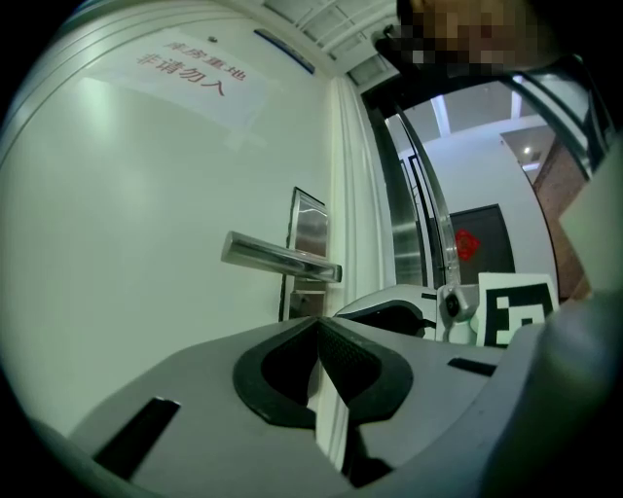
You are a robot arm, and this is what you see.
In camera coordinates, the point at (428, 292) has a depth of 124mm.
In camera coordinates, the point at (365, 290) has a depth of 244mm.
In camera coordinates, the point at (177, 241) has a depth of 108mm.
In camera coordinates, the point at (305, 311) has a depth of 184mm.
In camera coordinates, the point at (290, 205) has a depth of 209mm.
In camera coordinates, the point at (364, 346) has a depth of 63mm.
